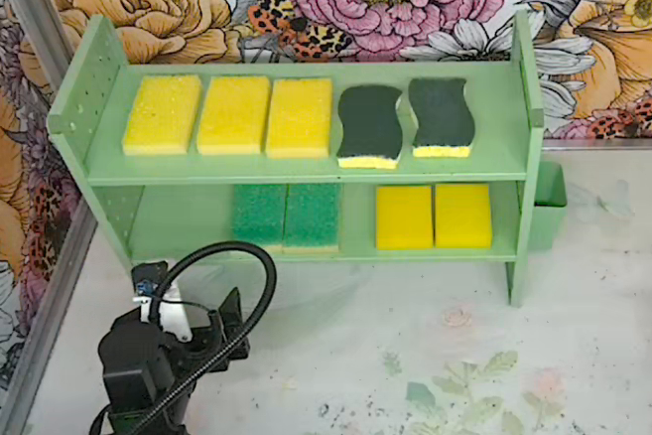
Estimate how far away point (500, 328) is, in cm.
103.3
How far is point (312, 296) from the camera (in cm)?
105.7
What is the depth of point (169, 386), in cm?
72.9
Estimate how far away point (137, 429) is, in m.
0.715
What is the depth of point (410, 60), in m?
1.164
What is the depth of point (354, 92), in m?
0.895
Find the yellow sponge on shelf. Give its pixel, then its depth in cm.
(462, 212), 96.2 cm
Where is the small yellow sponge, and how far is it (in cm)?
(403, 212), 96.0 cm
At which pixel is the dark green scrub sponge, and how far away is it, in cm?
(445, 130), 84.6 cm
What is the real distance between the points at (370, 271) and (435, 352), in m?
0.161
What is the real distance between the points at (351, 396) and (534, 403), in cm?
23.1
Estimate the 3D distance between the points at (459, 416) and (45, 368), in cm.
54.6
